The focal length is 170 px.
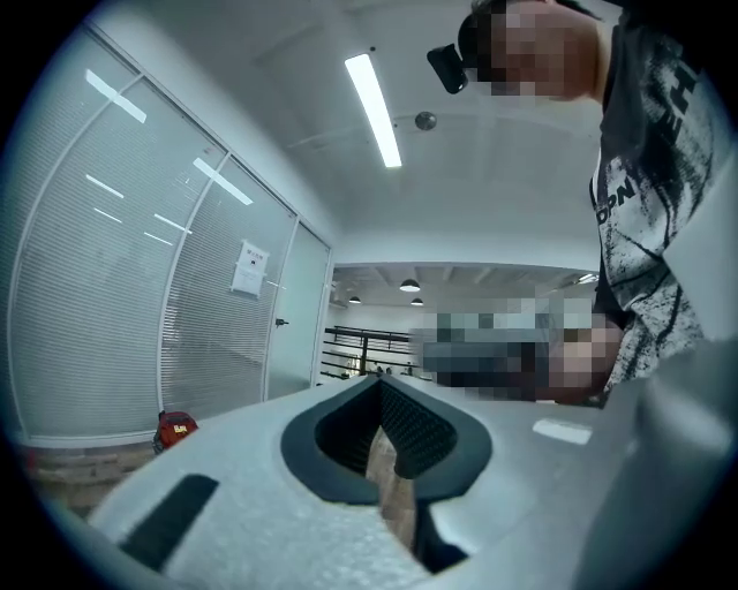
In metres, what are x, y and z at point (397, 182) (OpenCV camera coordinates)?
(0.467, -1.955, 2.759)

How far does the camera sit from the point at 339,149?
211.6cm

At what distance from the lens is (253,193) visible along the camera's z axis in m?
1.408

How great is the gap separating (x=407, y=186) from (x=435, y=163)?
65.5cm

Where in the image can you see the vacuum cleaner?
(173, 430)

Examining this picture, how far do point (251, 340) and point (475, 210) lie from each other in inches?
144.15

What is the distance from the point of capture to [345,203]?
10.562ft

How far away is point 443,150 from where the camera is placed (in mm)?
2050

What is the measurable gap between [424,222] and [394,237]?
574 millimetres

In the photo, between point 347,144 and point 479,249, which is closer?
point 347,144

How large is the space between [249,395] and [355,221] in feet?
10.306

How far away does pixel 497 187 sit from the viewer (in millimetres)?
2420

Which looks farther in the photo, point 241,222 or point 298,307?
point 298,307

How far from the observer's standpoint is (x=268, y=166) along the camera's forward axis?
148.5 centimetres

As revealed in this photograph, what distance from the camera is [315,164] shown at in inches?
91.31

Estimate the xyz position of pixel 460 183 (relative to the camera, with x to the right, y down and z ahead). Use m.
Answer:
(1.617, -1.969, 2.628)

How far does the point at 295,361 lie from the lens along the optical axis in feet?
7.240

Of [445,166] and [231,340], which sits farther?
[445,166]
